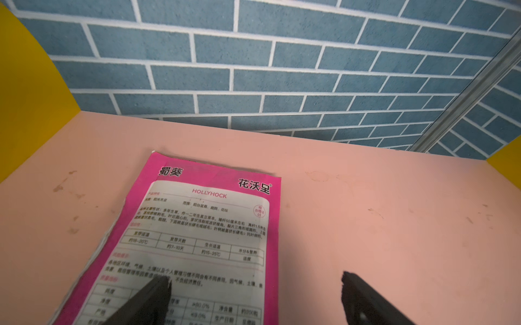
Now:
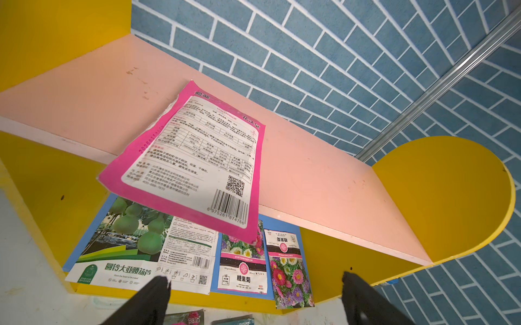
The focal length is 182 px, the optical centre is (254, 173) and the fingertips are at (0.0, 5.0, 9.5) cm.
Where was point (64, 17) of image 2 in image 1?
out of view
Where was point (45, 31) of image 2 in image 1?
out of view
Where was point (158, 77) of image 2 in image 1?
[106, 169]
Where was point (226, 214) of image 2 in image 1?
out of view
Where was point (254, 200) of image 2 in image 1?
out of view
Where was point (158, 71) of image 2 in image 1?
[108, 158]
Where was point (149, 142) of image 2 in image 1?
out of view
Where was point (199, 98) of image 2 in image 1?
[163, 182]
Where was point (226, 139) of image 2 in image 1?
[205, 263]
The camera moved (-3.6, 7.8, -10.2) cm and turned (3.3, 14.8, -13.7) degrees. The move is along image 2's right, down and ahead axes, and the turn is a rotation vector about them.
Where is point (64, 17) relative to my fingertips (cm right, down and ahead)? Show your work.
Match in image 1: out of view, so can't triangulate
Depth by eye ≈ 14.6 cm
Right of the camera ≈ -15.2 cm
Down from the camera ≈ -11.8 cm
From the fingertips = (right, down, depth) - fingertips = (-15.2, -11.8, 14.6) - (0.0, 5.0, 9.5) = (-15.2, -16.8, 5.1) cm
Would closing now pinch that exact spot? no
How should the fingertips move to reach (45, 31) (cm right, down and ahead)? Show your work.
Match in image 1: out of view, so can't triangulate
Depth by eye ≈ 13.5 cm
Right of the camera ≈ -15.4 cm
Down from the camera ≈ -10.0 cm
From the fingertips = (right, down, depth) - fingertips = (-15.4, -10.0, 13.5) - (0.0, 5.0, 9.5) = (-15.4, -15.0, 4.0) cm
Would closing now pinch that exact spot? no
